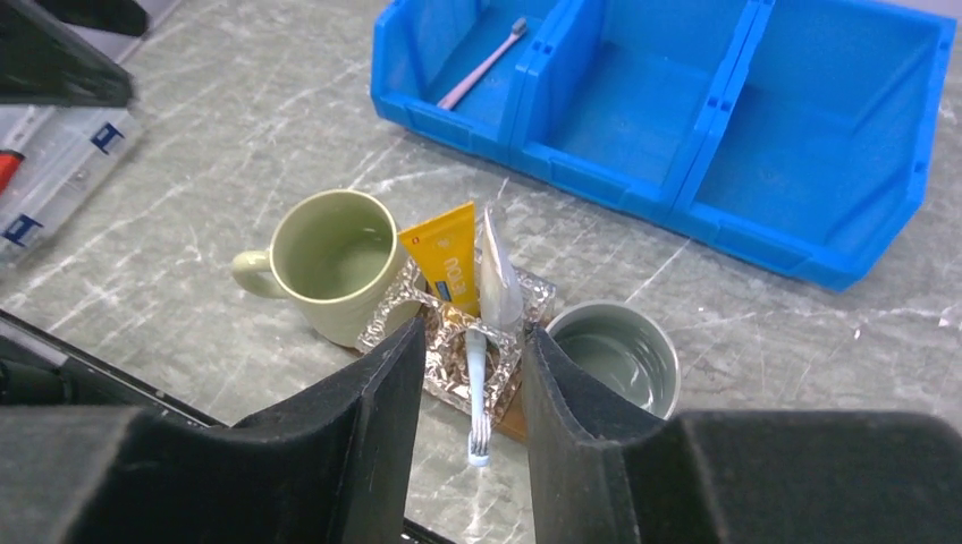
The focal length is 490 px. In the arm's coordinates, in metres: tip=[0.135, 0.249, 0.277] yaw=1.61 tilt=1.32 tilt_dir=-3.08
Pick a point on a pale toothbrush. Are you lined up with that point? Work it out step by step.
Pale toothbrush: pixel (475, 385)
Spot straight below the gripper: (514, 440)
Error right in the image ≈ -0.016 m
Error up in the image ≈ 0.016 m
Image right, in the arm's axes = (cos(yaw), sin(yaw)) = (cos(1.61), sin(1.61)) = (-0.039, 0.999)
Image up, in the arm's axes = (-sin(yaw), cos(yaw)) = (-0.999, -0.039)
Move = error right · image right + error up · image up = -0.016 · (-0.039, 0.999) + 0.016 · (-0.999, -0.039) = (-0.015, -0.017) m
New position = tip + move = (0.135, 0.249) + (-0.015, -0.017) = (0.120, 0.232) m
Length of the move = √((-0.015)² + (-0.017)²) = 0.023 m
Lined up (within 0.02 m)? 0.023 ≥ 0.02, so no
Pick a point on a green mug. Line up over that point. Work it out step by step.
Green mug: pixel (331, 258)
Spot straight below the gripper: (514, 440)
Error right in the image ≈ -0.150 m
Error up in the image ≈ 0.142 m
Image right, in the arm's axes = (cos(yaw), sin(yaw)) = (cos(1.61), sin(1.61)) = (-0.039, 0.999)
Image up, in the arm's axes = (-sin(yaw), cos(yaw)) = (-0.999, -0.039)
Move = error right · image right + error up · image up = -0.150 · (-0.039, 0.999) + 0.142 · (-0.999, -0.039) = (-0.136, -0.155) m
New position = tip + move = (0.135, 0.249) + (-0.136, -0.155) = (-0.001, 0.094) m
Length of the move = √((-0.136)² + (-0.155)²) = 0.206 m
Lined up already (within 0.02 m)? 0.206 ≥ 0.02, so no
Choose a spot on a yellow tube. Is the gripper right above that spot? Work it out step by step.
Yellow tube: pixel (447, 263)
Spot straight below the gripper: (514, 440)
Error right in the image ≈ -0.034 m
Error up in the image ≈ 0.088 m
Image right, in the arm's axes = (cos(yaw), sin(yaw)) = (cos(1.61), sin(1.61)) = (-0.039, 0.999)
Image up, in the arm's axes = (-sin(yaw), cos(yaw)) = (-0.999, -0.039)
Move = error right · image right + error up · image up = -0.034 · (-0.039, 0.999) + 0.088 · (-0.999, -0.039) = (-0.087, -0.037) m
New position = tip + move = (0.135, 0.249) + (-0.087, -0.037) = (0.048, 0.212) m
Length of the move = √((-0.087)² + (-0.037)²) = 0.095 m
Lined up (within 0.02 m)? 0.095 ≥ 0.02, so no
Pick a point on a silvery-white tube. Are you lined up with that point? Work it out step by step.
Silvery-white tube: pixel (497, 275)
Spot straight below the gripper: (514, 440)
Error right in the image ≈ 0.000 m
Error up in the image ≈ 0.062 m
Image right, in the arm's axes = (cos(yaw), sin(yaw)) = (cos(1.61), sin(1.61)) = (-0.039, 0.999)
Image up, in the arm's axes = (-sin(yaw), cos(yaw)) = (-0.999, -0.039)
Move = error right · image right + error up · image up = 0.000 · (-0.039, 0.999) + 0.062 · (-0.999, -0.039) = (-0.062, -0.002) m
New position = tip + move = (0.135, 0.249) + (-0.062, -0.002) = (0.073, 0.247) m
Length of the move = √((-0.062)² + (-0.002)²) = 0.062 m
Lined up (within 0.02 m)? 0.062 ≥ 0.02, so no
